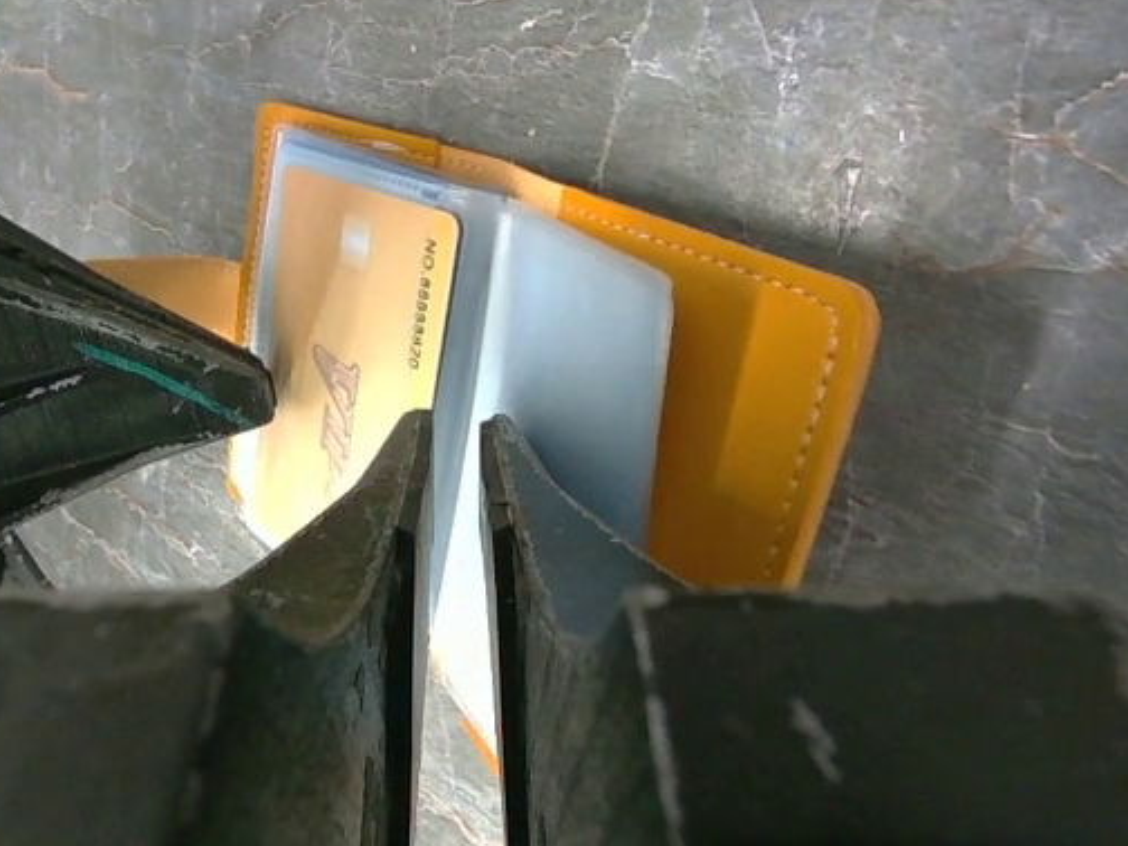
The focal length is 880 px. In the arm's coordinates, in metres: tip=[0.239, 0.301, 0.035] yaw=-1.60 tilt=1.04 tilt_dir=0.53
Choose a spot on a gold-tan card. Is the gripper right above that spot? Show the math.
Gold-tan card: pixel (363, 280)
Spot straight below the gripper: (537, 415)
Error right in the image ≈ -0.031 m
Error up in the image ≈ 0.025 m
Image right, in the arm's axes = (cos(yaw), sin(yaw)) = (cos(-1.60), sin(-1.60)) = (-0.029, -1.000)
Image up, in the arm's axes = (-sin(yaw), cos(yaw)) = (1.000, -0.029)
Move = error right × image right + error up × image up = -0.031 × (-0.029, -1.000) + 0.025 × (1.000, -0.029) = (0.026, 0.030) m
New position = tip + move = (0.239, 0.301) + (0.026, 0.030) = (0.265, 0.331) m
Length of the move = √(0.026² + 0.030²) = 0.040 m
Lined up (within 0.02 m)? 0.040 ≥ 0.02, so no
